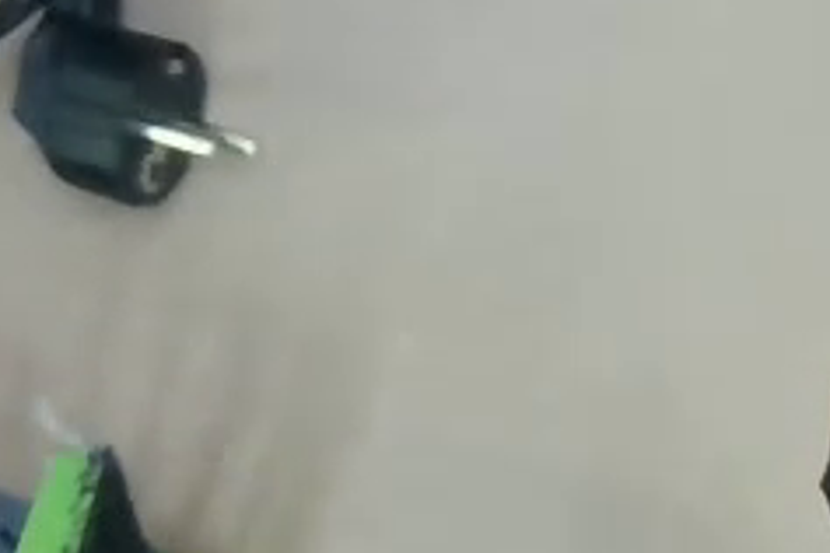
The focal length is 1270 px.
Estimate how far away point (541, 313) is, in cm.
30.1
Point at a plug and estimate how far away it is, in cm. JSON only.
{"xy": [120, 120], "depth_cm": 26.0}
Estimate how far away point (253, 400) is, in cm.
30.4
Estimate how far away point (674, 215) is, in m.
0.30
